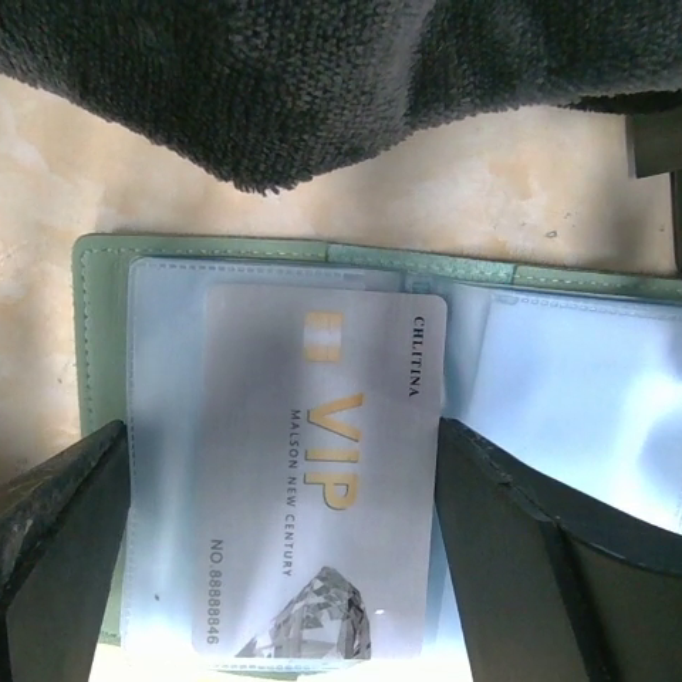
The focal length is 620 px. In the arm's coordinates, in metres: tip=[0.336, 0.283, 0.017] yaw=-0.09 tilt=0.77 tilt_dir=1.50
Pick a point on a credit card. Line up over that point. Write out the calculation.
Credit card: at (324, 455)
Where the gripper would land: (283, 429)
Offset right in the picture ≈ 0.009 m
Offset up in the picture ≈ -0.004 m
Picture right, in the arm's axes = (cos(yaw), sin(yaw)) = (cos(-0.09), sin(-0.09)) = (0.996, -0.090)
Picture up, in the arm's axes = (-sin(yaw), cos(yaw)) = (0.090, 0.996)
Move = offset right × picture right + offset up × picture up = 0.009 × (0.996, -0.090) + (-0.004) × (0.090, 0.996) = (0.009, -0.005) m
New position = tip + move = (0.336, 0.283) + (0.009, -0.005) = (0.345, 0.278) m
Length of the move = √(0.009² + (-0.005)²) = 0.010 m
Lined up before the move (within 0.02 m)? 0.010 < 0.02, so yes
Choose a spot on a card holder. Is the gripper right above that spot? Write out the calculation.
Card holder: at (100, 306)
Where the gripper would land: (283, 429)
Offset right in the picture ≈ -0.045 m
Offset up in the picture ≈ 0.029 m
Picture right, in the arm's axes = (cos(yaw), sin(yaw)) = (cos(-0.09), sin(-0.09)) = (0.996, -0.090)
Picture up, in the arm's axes = (-sin(yaw), cos(yaw)) = (0.090, 0.996)
Move = offset right × picture right + offset up × picture up = -0.045 × (0.996, -0.090) + 0.029 × (0.090, 0.996) = (-0.042, 0.033) m
New position = tip + move = (0.336, 0.283) + (-0.042, 0.033) = (0.294, 0.316) m
Length of the move = √((-0.042)² + 0.033²) = 0.053 m
Lined up (within 0.02 m)? 0.053 ≥ 0.02, so no
